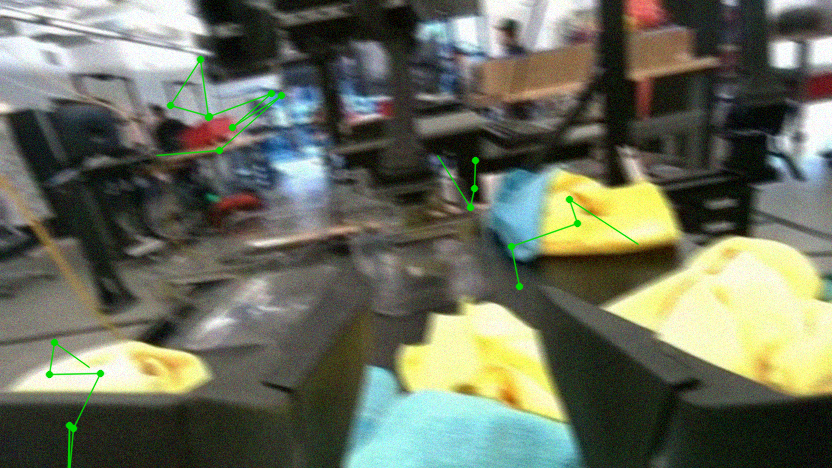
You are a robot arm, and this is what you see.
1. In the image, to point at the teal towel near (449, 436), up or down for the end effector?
Head down to aim at the teal towel near (449, 436).
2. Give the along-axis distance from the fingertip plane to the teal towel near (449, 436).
It's 77 mm.
